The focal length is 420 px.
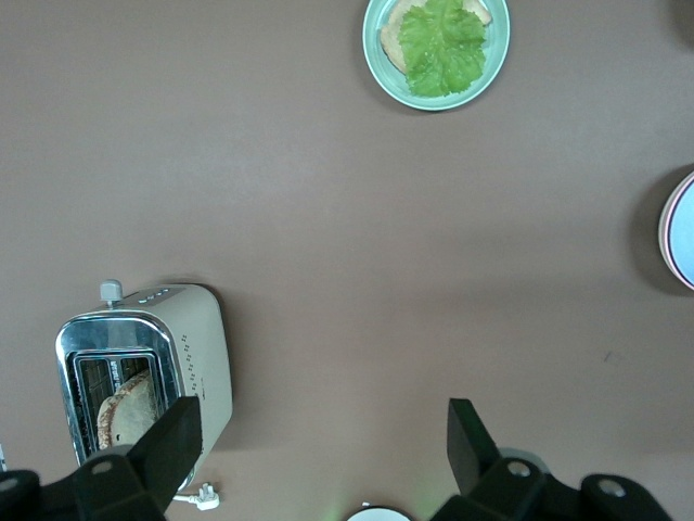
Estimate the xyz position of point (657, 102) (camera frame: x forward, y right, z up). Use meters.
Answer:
(0.591, 0.436, 0.230)

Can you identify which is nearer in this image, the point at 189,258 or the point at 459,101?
the point at 459,101

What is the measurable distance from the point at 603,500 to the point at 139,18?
74.8 cm

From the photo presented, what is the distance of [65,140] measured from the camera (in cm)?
63.8

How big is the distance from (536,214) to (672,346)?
304 millimetres

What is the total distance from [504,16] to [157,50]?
493 mm

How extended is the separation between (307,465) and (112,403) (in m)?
0.36

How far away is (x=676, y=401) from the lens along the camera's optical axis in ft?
2.18

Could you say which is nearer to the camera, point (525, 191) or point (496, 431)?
point (525, 191)

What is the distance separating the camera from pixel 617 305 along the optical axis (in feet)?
2.11

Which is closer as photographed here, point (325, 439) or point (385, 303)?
point (385, 303)

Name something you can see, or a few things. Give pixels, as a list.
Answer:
- blue plate [685, 233]

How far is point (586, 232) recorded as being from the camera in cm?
62.6

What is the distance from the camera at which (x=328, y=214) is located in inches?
25.12

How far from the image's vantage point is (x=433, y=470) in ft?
2.31

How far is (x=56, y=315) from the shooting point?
687mm

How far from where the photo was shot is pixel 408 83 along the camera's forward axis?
585mm

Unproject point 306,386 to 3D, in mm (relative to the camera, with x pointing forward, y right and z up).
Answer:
(688, -72, -199)
